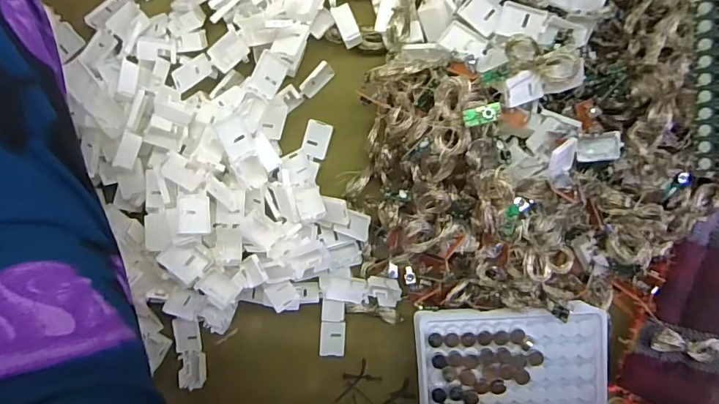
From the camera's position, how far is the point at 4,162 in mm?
197

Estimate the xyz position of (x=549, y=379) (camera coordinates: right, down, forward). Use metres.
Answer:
(0.136, 0.127, 0.323)

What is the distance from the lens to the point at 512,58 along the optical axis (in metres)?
0.275

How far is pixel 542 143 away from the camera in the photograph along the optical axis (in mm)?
299

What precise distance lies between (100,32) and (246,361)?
0.272 metres

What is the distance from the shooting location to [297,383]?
0.363 m

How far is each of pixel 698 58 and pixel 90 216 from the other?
332 millimetres

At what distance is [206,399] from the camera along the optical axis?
36.7 cm

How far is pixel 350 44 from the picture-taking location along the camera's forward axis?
1.024 feet

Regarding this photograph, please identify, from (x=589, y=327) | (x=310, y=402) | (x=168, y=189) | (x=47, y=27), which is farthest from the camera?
(x=310, y=402)

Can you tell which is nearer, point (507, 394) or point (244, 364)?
point (507, 394)

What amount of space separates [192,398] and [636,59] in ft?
1.328

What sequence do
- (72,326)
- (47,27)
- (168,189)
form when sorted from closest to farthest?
(72,326) → (47,27) → (168,189)

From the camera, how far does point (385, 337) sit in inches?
13.97

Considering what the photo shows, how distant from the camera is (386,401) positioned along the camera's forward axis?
36.0 cm

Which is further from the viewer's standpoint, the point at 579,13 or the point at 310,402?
the point at 310,402

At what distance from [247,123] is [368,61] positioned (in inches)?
3.94

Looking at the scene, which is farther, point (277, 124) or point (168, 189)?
point (277, 124)

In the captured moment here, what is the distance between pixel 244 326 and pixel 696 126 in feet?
1.091

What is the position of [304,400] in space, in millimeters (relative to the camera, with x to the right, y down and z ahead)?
(-45, 160, 364)

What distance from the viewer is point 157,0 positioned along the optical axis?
0.339m

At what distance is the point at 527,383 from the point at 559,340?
0.125 ft

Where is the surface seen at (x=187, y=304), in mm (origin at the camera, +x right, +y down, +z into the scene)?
(-122, 72, 320)
